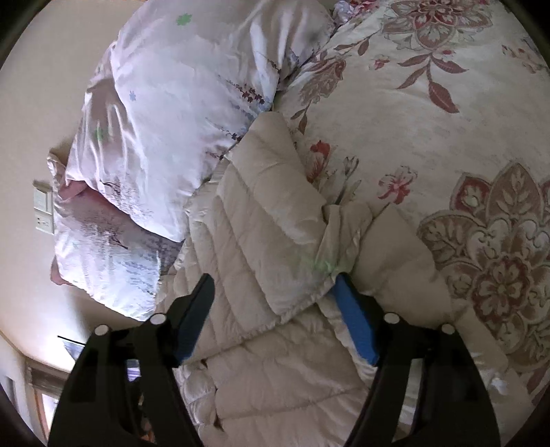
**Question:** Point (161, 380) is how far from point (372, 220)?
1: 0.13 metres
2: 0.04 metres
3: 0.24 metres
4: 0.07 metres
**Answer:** 1

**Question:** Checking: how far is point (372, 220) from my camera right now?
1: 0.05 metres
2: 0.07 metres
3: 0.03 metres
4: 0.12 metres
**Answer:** 4

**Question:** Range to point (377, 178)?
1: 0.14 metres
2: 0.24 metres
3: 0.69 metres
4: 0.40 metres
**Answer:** 1

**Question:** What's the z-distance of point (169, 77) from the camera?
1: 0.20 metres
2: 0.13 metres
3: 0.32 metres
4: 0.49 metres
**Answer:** 1

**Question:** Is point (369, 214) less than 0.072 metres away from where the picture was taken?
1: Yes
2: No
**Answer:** 2

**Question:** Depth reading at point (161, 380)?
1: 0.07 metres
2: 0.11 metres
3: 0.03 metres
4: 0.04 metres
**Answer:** 4

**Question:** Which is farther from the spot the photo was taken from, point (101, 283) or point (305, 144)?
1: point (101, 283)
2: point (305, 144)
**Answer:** 1

